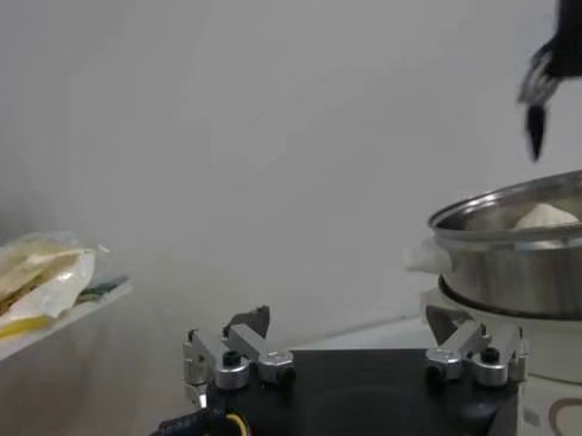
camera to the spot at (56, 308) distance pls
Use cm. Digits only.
51
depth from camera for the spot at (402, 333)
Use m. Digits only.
0.67
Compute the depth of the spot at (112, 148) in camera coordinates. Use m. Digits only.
0.75
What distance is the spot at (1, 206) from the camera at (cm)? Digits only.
78
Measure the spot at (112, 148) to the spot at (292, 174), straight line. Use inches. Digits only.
13
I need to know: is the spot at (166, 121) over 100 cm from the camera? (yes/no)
No
